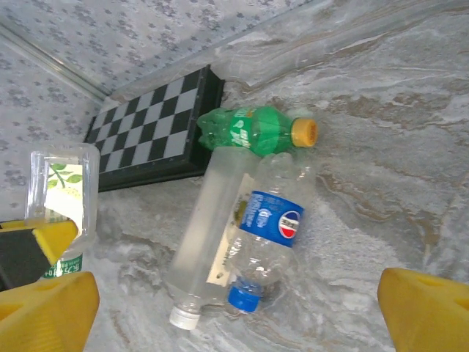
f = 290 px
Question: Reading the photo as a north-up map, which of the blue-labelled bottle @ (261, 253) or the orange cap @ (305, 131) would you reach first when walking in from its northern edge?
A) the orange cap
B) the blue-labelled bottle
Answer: A

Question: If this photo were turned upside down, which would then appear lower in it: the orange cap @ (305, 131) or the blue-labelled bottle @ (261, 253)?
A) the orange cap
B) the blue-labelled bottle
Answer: A

